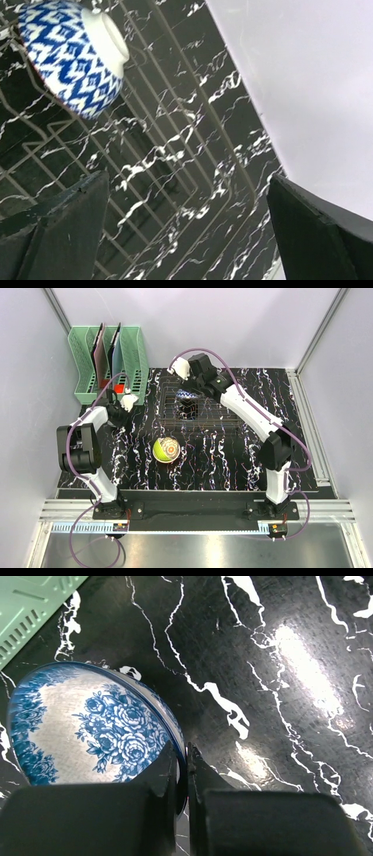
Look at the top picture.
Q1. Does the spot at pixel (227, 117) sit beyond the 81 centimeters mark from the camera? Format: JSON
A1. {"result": false}

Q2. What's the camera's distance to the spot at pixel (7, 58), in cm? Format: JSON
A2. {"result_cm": 31.6}

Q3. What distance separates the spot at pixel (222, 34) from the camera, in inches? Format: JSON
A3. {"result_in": 19.8}

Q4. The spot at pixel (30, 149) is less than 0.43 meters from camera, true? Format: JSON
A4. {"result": true}

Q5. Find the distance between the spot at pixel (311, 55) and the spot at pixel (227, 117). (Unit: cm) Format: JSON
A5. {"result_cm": 16.3}

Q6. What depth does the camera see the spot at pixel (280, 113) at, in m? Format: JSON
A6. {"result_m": 0.546}

